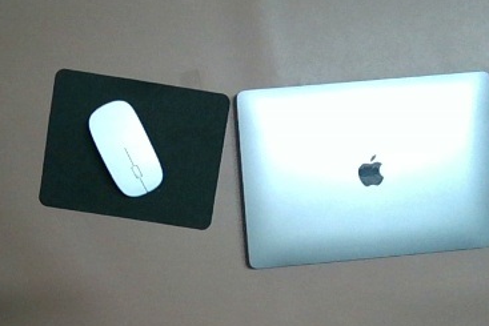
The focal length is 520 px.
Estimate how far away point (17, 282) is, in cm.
62.2
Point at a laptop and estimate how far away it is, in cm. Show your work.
Position in the image: (360, 169)
Edge pixels: (362, 82), (375, 257)
Size in the image = sqrt((375 - 362)^2 + (257 - 82)^2) = 175 px
Real size ≈ 20.9 cm
Distance = focal length * real size / size in the image = 520 * 20.9 / 175 = 62.1 cm
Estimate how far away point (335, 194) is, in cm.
61.4
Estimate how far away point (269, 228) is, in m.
0.617
